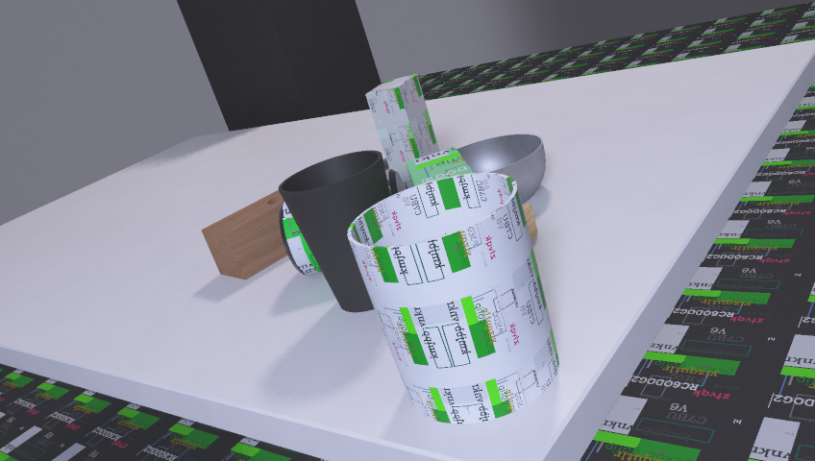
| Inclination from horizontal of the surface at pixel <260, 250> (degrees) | 90 |
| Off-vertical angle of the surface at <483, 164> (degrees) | 18 |
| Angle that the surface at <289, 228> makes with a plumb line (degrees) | 33 |
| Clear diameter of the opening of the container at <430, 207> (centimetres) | 9.3 |
